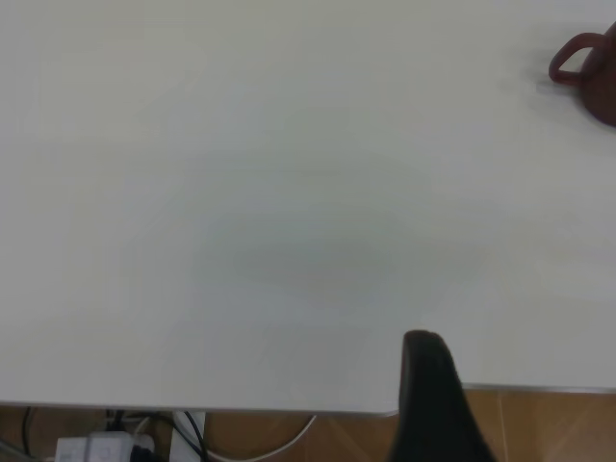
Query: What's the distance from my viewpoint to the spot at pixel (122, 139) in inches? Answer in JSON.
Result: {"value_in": 22}
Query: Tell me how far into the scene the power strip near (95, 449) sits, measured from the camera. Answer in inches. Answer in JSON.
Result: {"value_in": 61}
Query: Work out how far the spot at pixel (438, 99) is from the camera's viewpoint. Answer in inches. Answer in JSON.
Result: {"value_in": 23}
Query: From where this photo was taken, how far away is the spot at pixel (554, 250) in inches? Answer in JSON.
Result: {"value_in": 21}
